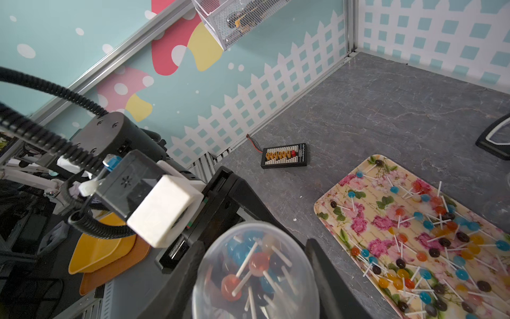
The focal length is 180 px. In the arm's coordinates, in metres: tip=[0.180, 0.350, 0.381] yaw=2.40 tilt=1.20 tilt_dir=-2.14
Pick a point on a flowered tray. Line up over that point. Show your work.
Flowered tray: at (362, 227)
Going straight down, the gripper lands at: (252, 256)
Gap right in the image: about 0.103 m
Gap up in the image: about 0.117 m
Image right, in the arm's axes = (cos(yaw), sin(yaw)) = (cos(2.40), sin(2.40)) = (-0.737, 0.675)
Image up, in the arm's axes = (-sin(yaw), cos(yaw)) = (-0.675, -0.737)
Move = gap right * image right + gap up * image up = 0.103 * (-0.737, 0.675) + 0.117 * (-0.675, -0.737) = (-0.155, -0.017) m
New position = tip + move = (0.180, 0.350) + (-0.155, -0.017) = (0.025, 0.333) m
Length of the move = sqrt((-0.155)^2 + (-0.017)^2) = 0.156 m
Lined up before the move (within 0.02 m)? 0.156 >= 0.02, so no
